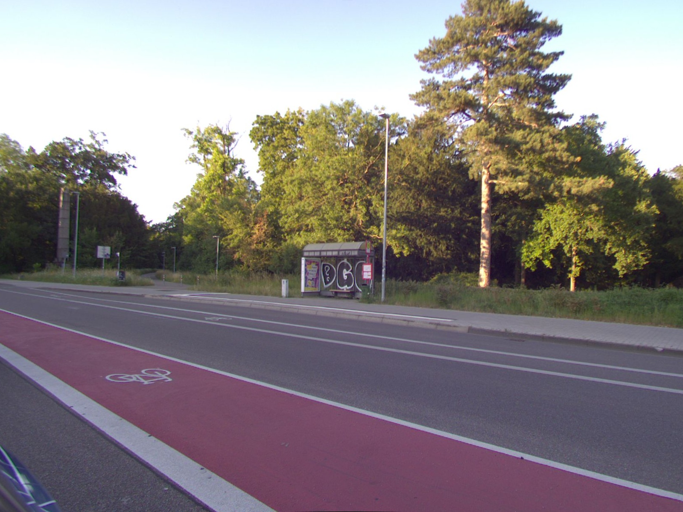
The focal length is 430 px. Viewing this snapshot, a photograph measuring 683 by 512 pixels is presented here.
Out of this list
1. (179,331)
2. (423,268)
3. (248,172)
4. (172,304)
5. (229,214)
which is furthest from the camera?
(248,172)

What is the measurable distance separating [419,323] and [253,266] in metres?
26.9

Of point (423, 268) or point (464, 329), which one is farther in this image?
point (423, 268)

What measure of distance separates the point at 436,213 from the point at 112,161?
159 ft

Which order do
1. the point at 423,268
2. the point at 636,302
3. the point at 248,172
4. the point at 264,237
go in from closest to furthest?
the point at 636,302 < the point at 264,237 < the point at 423,268 < the point at 248,172

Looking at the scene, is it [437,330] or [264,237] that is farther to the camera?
[264,237]

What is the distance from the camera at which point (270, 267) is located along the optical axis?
38774mm

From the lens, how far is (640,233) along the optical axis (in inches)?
1405

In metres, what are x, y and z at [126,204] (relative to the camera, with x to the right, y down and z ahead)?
(-31.41, -7.41, 63.08)

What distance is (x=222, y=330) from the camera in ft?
36.7

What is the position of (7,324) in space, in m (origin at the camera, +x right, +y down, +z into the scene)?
(-8.84, 1.75, 11.48)

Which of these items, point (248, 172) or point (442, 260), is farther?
point (248, 172)

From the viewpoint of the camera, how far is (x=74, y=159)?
198 ft

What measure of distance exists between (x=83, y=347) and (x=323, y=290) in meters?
16.8

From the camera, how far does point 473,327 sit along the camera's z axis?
1194 centimetres

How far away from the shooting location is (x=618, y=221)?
40977mm

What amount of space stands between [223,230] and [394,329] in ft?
101

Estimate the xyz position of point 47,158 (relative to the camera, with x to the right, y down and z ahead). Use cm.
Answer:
(-3996, -1289, 5871)

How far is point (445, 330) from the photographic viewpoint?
12336mm

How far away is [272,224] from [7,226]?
37.5m

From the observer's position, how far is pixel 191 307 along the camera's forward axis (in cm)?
1865

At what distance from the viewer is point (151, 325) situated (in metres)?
11.8

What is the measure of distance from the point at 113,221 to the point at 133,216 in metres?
4.62
